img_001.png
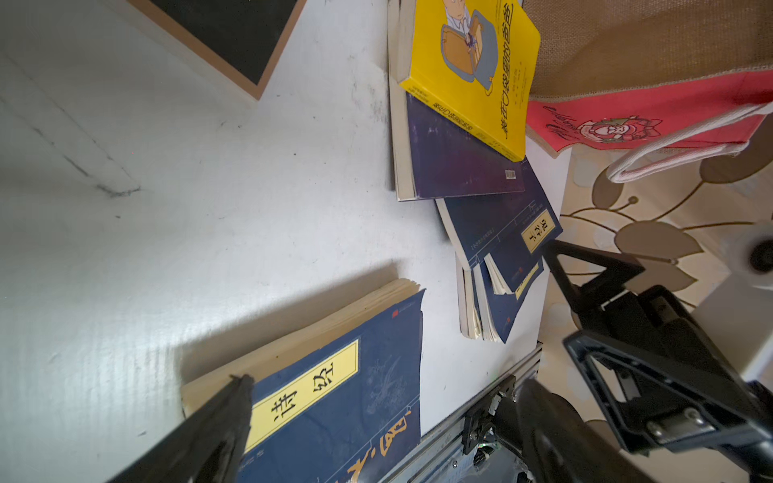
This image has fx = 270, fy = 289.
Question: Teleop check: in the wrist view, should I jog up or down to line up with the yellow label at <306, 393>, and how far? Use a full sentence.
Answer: According to the wrist camera, the yellow label at <306, 393> sits relative to the claw's center line at 78 millimetres down.

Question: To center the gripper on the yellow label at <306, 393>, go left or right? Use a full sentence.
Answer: With respect to the fingers, the yellow label at <306, 393> is located on the left.

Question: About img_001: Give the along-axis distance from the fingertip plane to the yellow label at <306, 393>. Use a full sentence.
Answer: Projected onto the approach axis, the distance from the fingertips to the yellow label at <306, 393> comes to 55 millimetres.

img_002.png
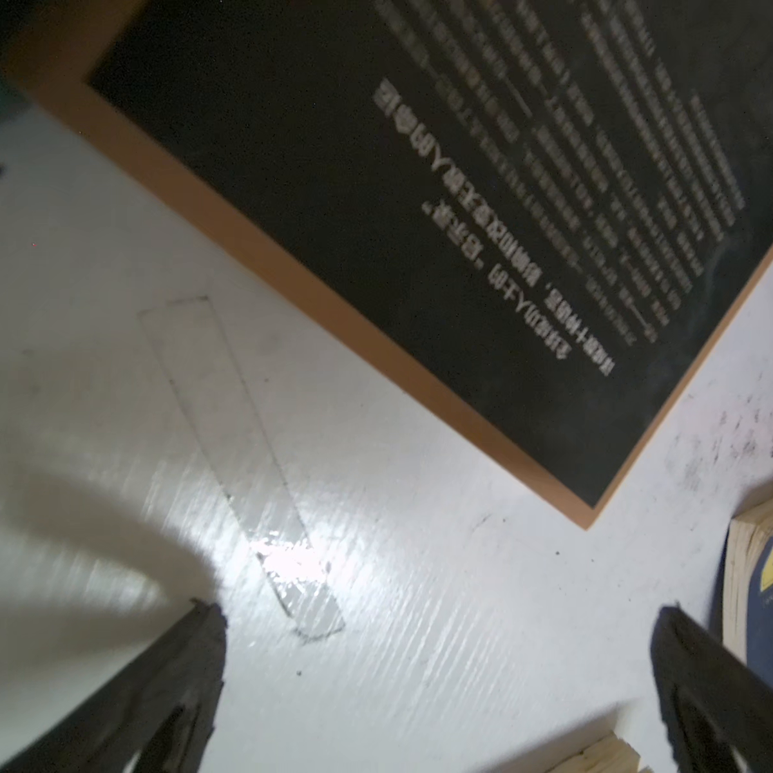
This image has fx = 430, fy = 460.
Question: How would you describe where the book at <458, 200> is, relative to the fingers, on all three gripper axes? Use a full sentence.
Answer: In gripper coordinates, the offset from the fingertips to the book at <458, 200> is 4 millimetres to the right, 80 millimetres up and 31 millimetres forward.

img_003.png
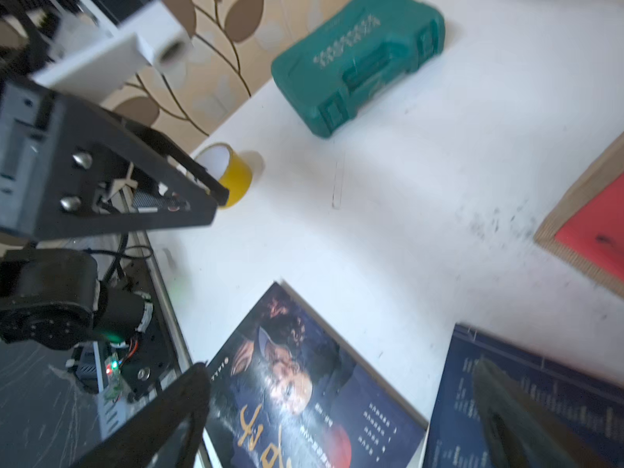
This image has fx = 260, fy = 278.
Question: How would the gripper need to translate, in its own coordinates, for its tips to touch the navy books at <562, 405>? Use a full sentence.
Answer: I can touch the navy books at <562, 405> with my fingertips by moving 167 millimetres to the right, 107 millimetres down and 58 millimetres forward.

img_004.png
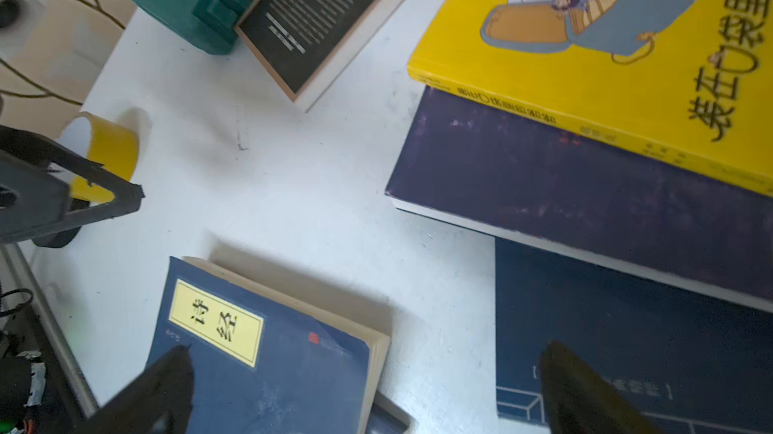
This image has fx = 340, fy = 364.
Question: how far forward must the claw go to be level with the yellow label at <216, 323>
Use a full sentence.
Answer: Looking down the gripper's axis, the fingertips are behind the yellow label at <216, 323> by 113 millimetres.

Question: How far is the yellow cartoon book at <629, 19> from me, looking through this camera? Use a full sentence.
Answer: The camera sees the yellow cartoon book at <629, 19> at a depth of 183 millimetres.

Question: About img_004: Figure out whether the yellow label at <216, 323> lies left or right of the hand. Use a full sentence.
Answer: Relative to the gripper, the yellow label at <216, 323> is on the left.

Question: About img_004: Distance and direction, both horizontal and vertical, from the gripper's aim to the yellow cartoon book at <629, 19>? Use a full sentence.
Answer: In the wrist camera view, aligning the jaws with the yellow cartoon book at <629, 19> takes a move of 143 millimetres to the right and 73 millimetres up.

